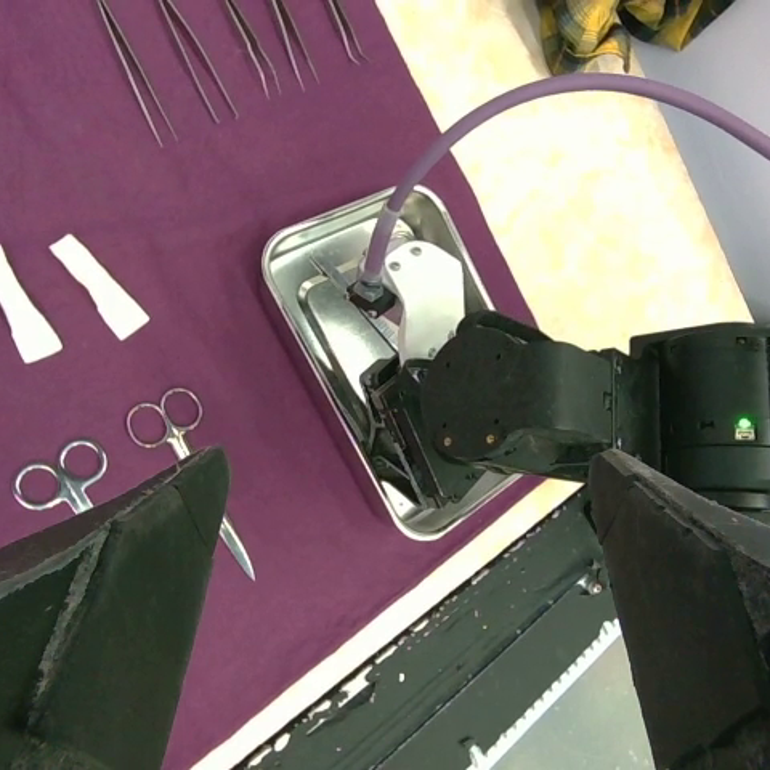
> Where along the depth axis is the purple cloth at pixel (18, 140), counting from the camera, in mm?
394 millimetres
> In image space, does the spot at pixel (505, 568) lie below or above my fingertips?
Below
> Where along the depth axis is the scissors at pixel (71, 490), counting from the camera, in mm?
380 millimetres
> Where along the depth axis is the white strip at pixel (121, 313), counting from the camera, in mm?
407 millimetres
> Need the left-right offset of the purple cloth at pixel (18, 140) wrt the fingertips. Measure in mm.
Left 250 millimetres
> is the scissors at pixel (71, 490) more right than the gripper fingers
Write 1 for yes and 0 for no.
0
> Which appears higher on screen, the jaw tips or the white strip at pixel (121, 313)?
The white strip at pixel (121, 313)
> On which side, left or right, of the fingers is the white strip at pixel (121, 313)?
Left
